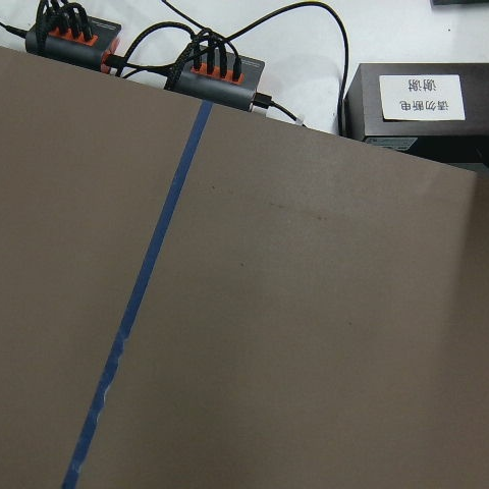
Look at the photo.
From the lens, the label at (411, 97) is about 18.4 inches away.
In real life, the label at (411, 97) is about 3.1 inches long.
